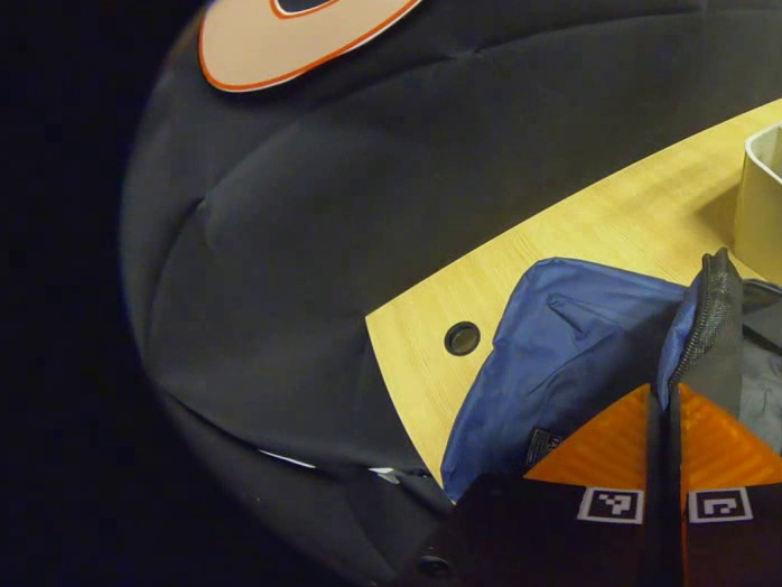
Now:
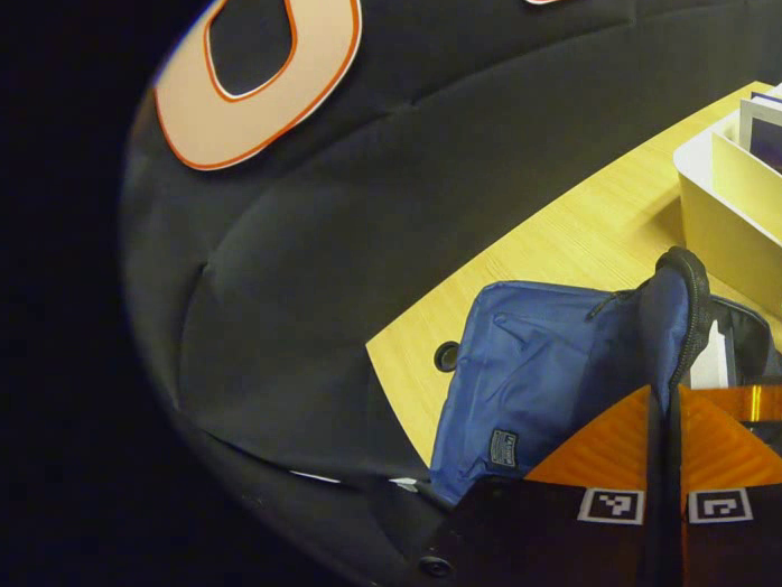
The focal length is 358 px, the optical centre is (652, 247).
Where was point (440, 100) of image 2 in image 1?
[507, 51]
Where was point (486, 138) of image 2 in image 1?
[543, 103]
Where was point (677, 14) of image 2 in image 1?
[742, 12]
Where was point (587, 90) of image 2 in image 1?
[650, 72]
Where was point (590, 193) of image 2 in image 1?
[633, 181]
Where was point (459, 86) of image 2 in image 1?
[530, 41]
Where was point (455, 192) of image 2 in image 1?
[497, 157]
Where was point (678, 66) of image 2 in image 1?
[734, 65]
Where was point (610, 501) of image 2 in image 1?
on the gripper
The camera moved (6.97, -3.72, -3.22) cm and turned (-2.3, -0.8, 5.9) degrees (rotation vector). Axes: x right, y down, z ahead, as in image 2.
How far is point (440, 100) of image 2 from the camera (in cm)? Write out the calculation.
Same point in image 1: (507, 51)
Lens distortion: too large to triangulate
Depth by eye ≈ 32.4 cm
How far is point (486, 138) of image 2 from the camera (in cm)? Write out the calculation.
Same point in image 1: (543, 103)
Lens distortion: too large to triangulate
Depth by eye ≈ 41.3 cm
